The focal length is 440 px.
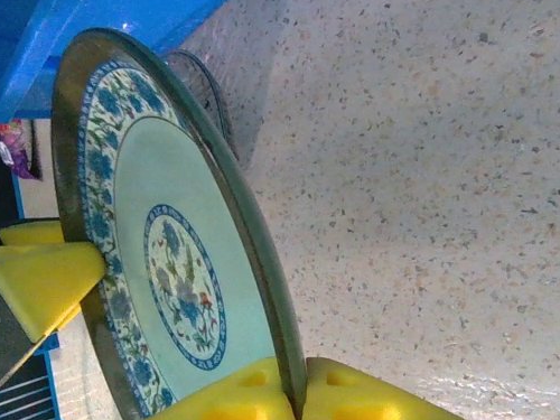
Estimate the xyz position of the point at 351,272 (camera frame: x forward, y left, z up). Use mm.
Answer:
(225, -37, -32)

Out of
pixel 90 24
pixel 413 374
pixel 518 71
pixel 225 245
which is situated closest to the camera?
pixel 225 245

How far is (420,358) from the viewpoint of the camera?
20.0 cm

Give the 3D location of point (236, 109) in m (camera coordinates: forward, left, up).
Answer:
(0.278, 0.027, 0.063)

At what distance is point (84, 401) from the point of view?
1.905 feet

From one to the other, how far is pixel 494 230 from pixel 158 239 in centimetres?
12.7

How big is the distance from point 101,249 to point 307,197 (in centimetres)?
10.8

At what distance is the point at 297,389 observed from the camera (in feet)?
0.241

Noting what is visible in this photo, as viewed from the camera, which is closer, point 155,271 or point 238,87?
point 155,271

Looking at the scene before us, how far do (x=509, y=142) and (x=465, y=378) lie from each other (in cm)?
10.1

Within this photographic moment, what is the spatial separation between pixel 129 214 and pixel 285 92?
12.1 cm

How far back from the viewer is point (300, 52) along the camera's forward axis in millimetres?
234

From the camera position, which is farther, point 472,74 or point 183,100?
point 472,74

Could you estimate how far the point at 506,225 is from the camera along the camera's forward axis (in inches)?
6.54

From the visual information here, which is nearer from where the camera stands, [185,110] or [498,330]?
[185,110]

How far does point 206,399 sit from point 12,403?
811 millimetres

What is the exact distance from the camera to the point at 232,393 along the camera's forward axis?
0.242 feet

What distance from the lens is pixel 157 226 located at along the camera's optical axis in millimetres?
148

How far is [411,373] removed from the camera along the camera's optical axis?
0.671 feet

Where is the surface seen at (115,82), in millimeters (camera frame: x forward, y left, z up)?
(129, 47, 37)

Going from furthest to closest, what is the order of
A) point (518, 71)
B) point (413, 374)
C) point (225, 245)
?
point (413, 374) > point (518, 71) > point (225, 245)

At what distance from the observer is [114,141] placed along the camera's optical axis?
0.494 ft
